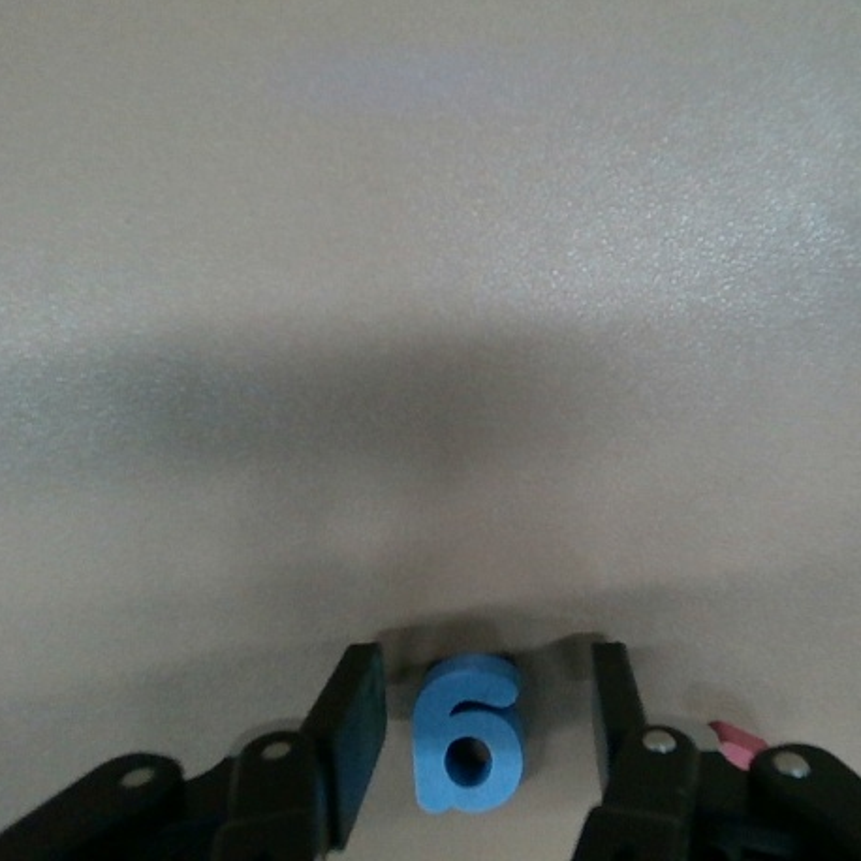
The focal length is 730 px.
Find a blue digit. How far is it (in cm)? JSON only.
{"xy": [465, 719], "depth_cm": 15.3}
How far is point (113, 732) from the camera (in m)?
0.162
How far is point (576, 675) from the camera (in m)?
0.161
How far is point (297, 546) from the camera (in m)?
0.156
